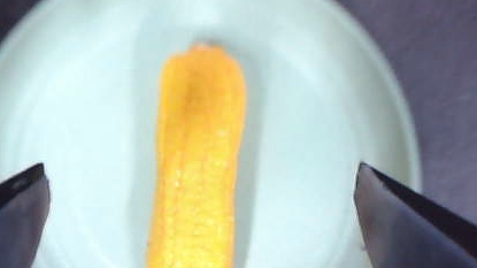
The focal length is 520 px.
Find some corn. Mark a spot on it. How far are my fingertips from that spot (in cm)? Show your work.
Where the fingertips would meet: at (203, 176), depth: about 13.4 cm
Corn: at (197, 193), depth: about 21.0 cm
Ahead = object depth - fingertip depth = 21.0 - 13.4 = 7.6 cm
Right of the fingertips: about -0.2 cm
Down from the fingertips: about 2.2 cm
Straight-line distance = sqrt(ahead^2 + right^2 + down^2) = sqrt(7.6^2 + (-0.2)^2 + 2.2^2) = 7.9 cm
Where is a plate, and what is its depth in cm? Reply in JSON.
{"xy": [332, 101], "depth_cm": 24.4}
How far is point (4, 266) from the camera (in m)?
0.09
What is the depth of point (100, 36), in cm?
24.8
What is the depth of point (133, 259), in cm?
24.0
